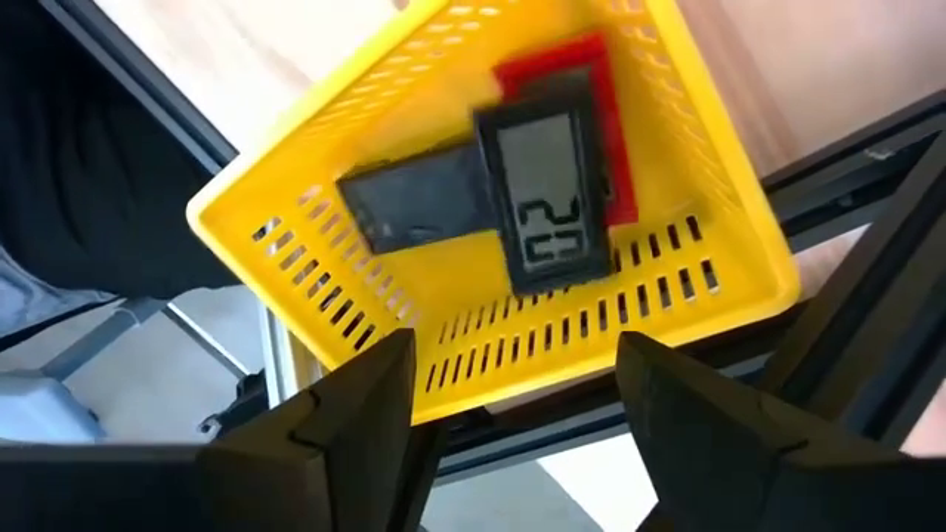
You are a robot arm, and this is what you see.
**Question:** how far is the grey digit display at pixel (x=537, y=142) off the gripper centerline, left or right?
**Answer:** 8 millimetres right

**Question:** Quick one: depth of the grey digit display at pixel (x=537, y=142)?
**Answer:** 142 millimetres

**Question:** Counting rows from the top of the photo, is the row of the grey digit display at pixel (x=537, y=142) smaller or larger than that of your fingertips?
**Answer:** smaller

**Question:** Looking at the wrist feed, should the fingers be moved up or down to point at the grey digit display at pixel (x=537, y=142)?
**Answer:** up

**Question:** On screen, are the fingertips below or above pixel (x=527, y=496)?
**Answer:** above

